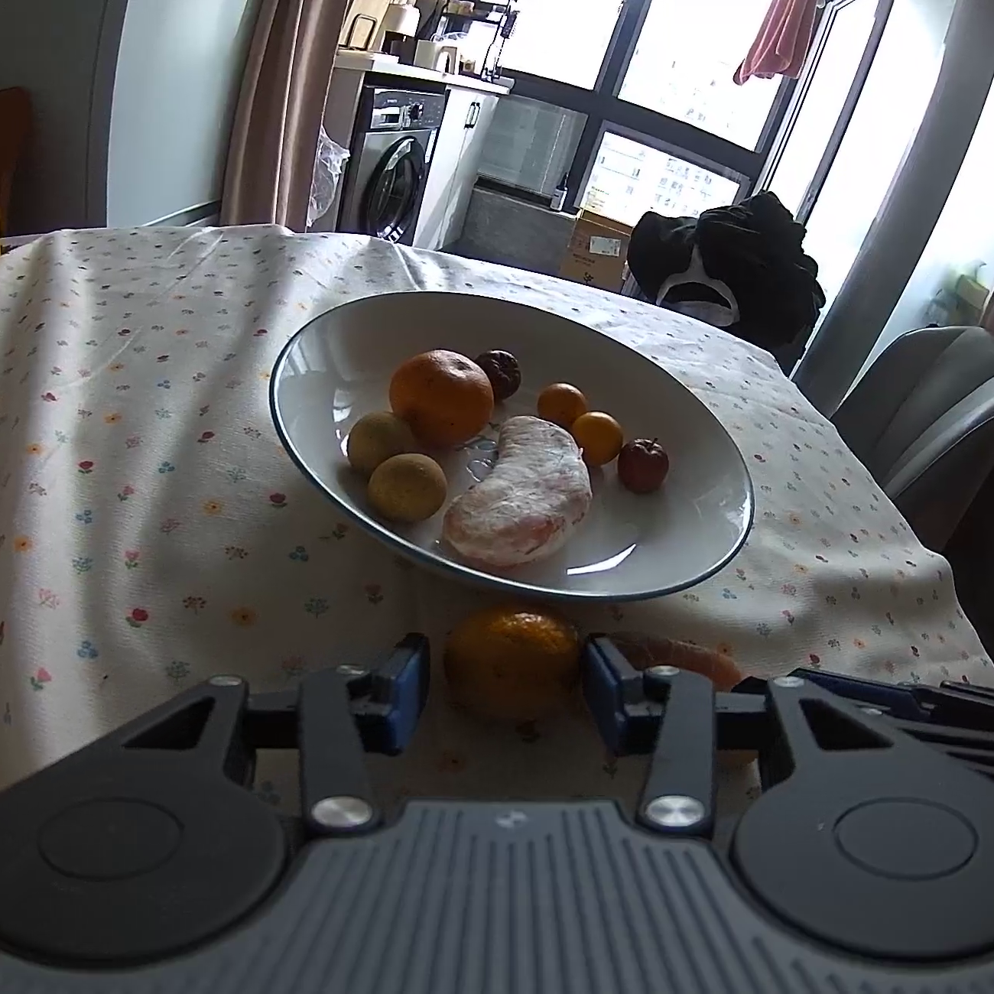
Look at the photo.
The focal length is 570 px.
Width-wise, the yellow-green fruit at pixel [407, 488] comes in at 0.028 m.
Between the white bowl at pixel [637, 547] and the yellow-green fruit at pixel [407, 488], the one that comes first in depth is the yellow-green fruit.
